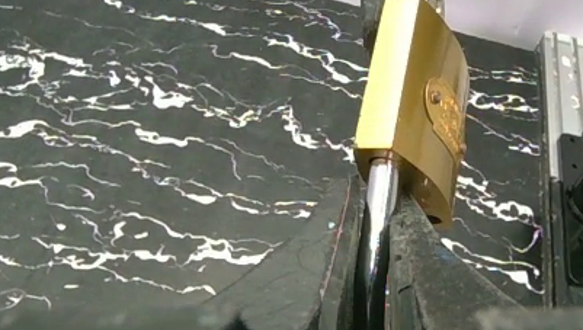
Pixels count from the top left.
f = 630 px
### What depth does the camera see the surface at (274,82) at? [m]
That's 0.716 m.

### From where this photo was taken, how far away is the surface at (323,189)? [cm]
About 63.2 cm.

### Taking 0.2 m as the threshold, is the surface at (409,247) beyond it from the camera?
nope

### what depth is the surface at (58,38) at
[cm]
72.2 cm, roughly.

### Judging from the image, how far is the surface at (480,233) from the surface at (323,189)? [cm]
They're about 16.4 cm apart.

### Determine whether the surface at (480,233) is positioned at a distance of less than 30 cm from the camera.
nope

